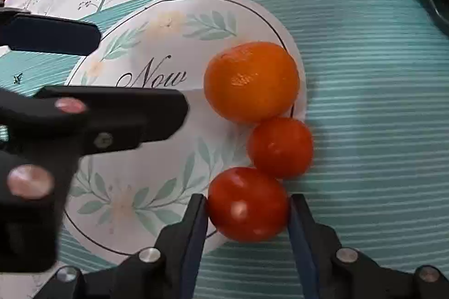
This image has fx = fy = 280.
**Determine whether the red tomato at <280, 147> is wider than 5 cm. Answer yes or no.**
no

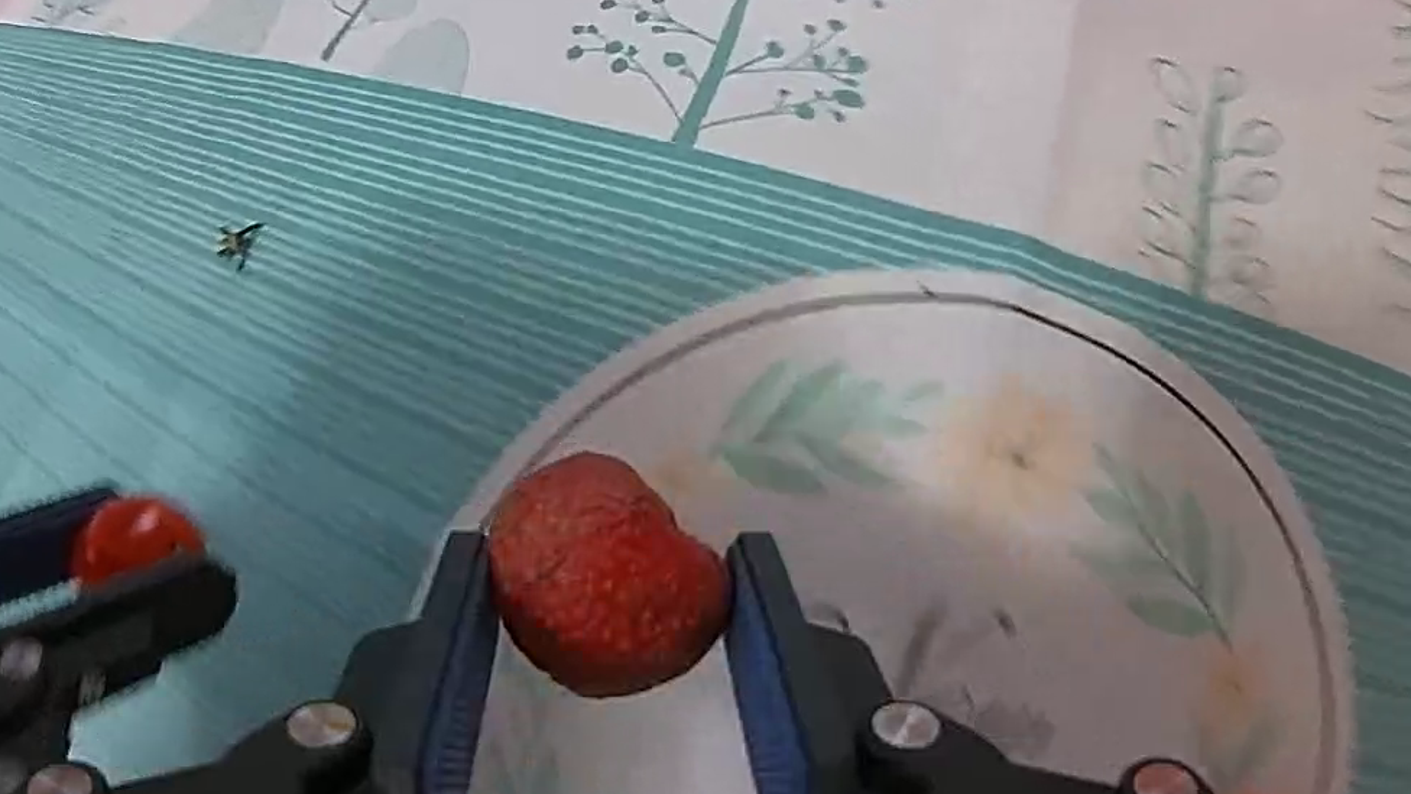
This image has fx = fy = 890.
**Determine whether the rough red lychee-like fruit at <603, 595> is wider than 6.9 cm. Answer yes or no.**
no

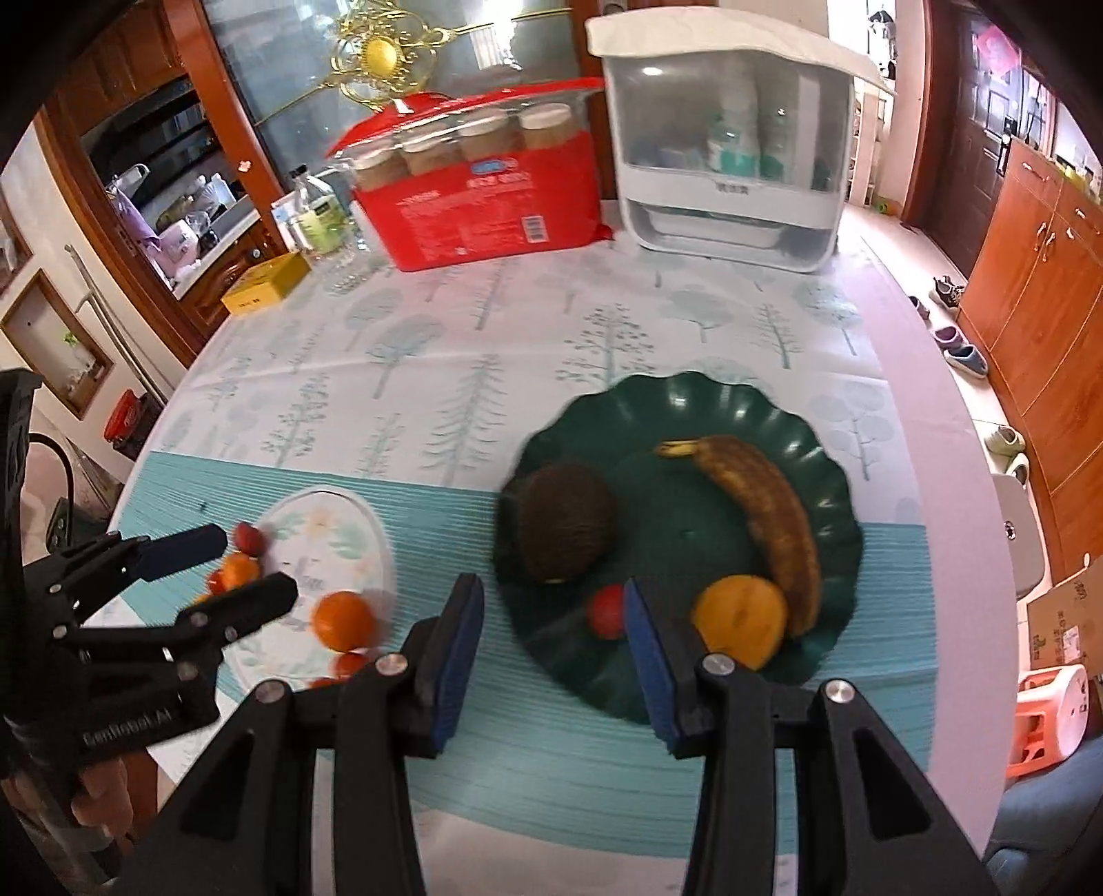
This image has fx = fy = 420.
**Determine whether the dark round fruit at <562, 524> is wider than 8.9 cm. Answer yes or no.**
no

